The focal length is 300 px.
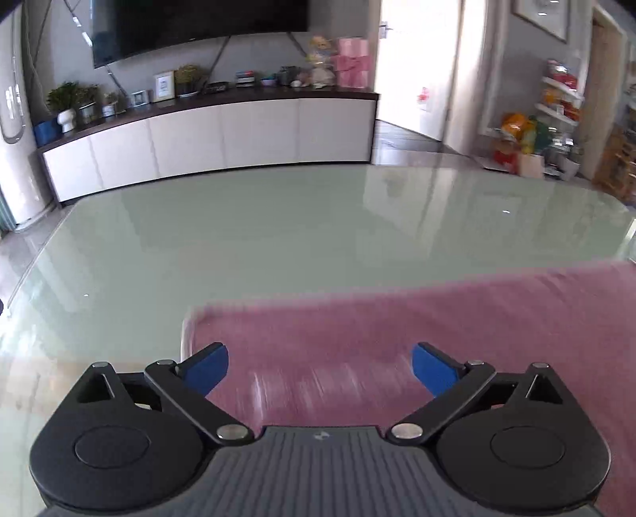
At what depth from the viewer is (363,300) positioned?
23.7cm

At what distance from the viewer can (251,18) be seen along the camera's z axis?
3.521 ft

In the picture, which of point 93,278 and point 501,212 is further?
point 501,212

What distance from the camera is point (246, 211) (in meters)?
0.339

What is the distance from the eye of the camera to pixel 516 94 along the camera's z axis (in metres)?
1.509

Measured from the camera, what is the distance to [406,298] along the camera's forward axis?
0.239 metres

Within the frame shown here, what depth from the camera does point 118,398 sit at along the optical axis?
0.207 feet

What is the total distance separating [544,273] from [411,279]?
0.173 meters

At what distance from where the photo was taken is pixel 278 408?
0.547 ft

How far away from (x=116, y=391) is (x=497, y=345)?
0.790ft

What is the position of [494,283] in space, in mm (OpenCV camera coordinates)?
(170, 12, 254)

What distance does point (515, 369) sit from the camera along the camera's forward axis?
183mm

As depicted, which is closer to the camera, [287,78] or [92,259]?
[92,259]

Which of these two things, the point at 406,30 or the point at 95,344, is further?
the point at 406,30

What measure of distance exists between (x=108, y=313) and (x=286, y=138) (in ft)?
4.394

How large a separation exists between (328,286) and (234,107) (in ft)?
4.299

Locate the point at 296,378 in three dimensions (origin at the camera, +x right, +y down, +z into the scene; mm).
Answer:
(-14, 68, 183)
